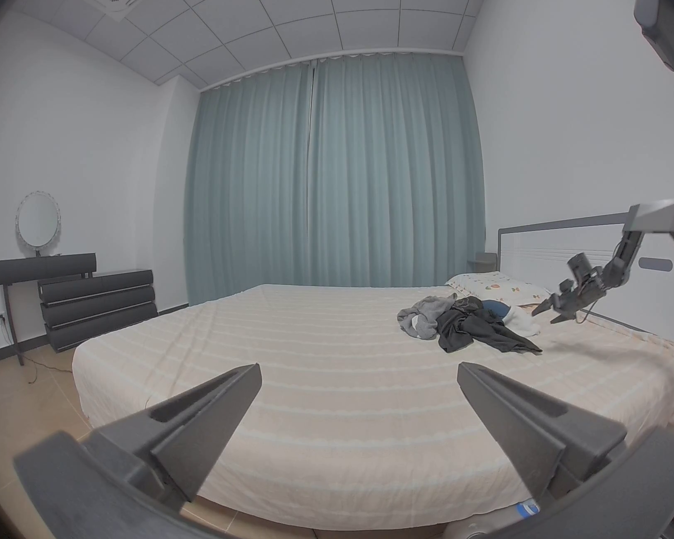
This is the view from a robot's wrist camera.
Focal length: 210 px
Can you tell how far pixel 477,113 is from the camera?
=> 1.53m
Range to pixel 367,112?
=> 1.80m
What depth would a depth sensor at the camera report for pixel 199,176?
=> 2.24m
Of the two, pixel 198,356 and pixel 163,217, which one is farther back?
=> pixel 163,217
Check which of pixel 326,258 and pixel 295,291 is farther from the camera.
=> pixel 326,258
